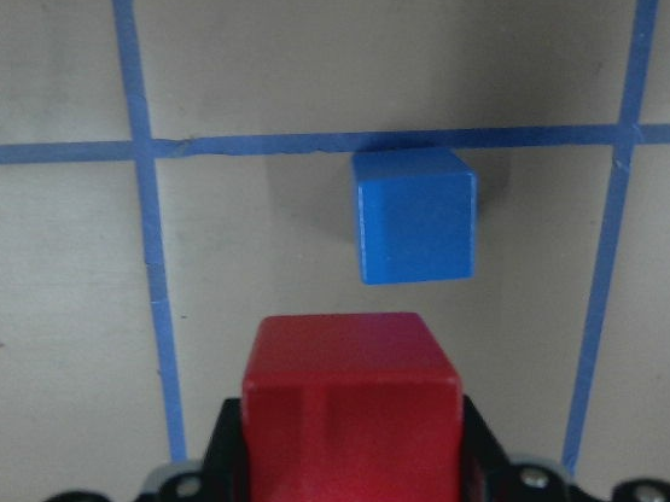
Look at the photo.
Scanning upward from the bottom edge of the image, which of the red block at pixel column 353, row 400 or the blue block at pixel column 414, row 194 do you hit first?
the red block

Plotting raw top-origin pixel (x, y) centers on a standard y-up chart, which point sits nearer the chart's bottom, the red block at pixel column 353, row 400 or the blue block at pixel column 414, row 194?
the blue block

